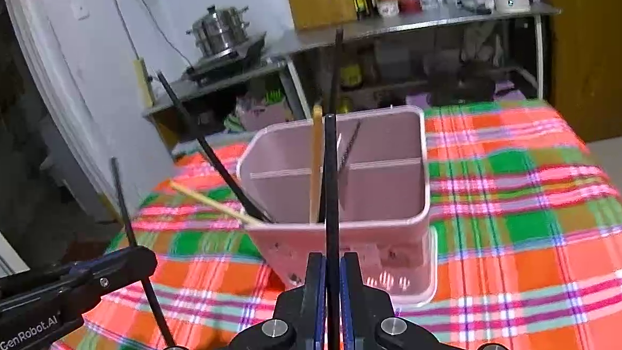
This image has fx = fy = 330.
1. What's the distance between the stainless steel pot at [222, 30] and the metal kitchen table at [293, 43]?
12.7 in.
